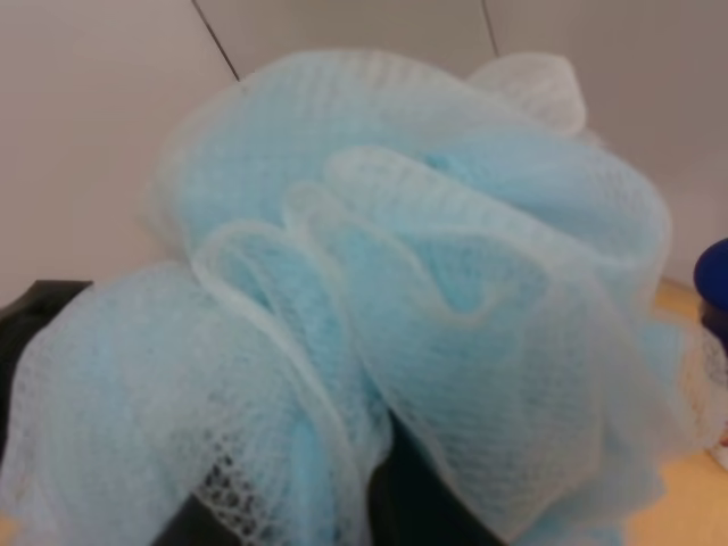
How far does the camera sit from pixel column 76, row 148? 25.8 inches
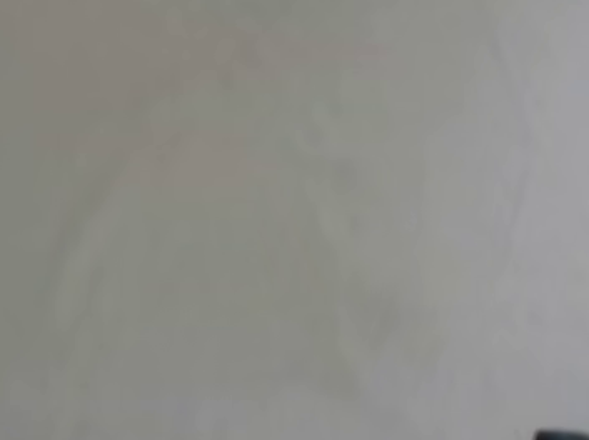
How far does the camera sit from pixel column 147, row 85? 19.6 inches
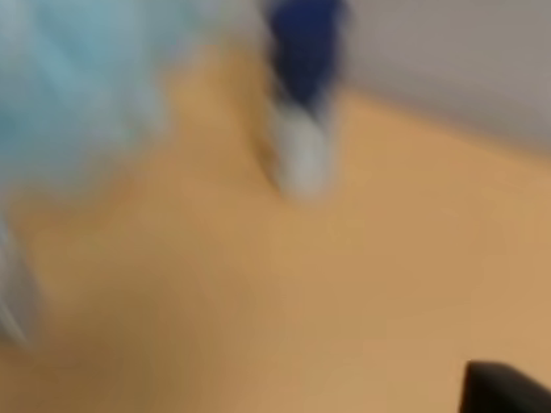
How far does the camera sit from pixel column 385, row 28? 24.8 inches
